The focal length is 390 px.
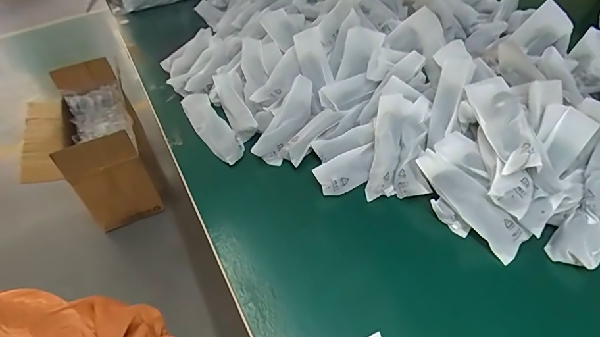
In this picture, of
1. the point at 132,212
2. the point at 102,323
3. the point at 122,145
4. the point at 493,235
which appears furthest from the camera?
the point at 132,212

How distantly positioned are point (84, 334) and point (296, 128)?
39.2cm

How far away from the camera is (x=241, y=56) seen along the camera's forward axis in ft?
2.34

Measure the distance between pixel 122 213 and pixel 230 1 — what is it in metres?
0.95

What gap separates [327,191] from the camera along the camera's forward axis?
52.6cm

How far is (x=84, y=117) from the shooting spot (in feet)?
5.33

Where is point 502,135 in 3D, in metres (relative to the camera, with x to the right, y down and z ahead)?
(0.237, -0.038, 0.458)

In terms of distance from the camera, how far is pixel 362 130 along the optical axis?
566 mm

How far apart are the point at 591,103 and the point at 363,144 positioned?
0.28 meters

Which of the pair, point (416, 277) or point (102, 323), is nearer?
point (102, 323)

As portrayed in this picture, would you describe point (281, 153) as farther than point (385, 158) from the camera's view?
Yes

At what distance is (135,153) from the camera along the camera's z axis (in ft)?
4.47

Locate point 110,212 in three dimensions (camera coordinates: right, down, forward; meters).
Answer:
(-0.731, 0.171, 1.508)

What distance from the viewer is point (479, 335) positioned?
52.3 centimetres

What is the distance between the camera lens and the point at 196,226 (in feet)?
5.20

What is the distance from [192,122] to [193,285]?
1.22 m

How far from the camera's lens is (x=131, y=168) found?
4.593 feet

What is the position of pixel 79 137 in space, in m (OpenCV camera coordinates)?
(-0.882, -0.122, 1.564)

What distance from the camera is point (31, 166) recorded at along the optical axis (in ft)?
4.35

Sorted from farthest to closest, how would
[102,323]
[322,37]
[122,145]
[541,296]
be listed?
[122,145]
[322,37]
[541,296]
[102,323]

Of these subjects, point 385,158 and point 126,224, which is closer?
point 385,158

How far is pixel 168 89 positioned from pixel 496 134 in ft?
1.82

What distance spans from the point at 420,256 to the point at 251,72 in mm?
415
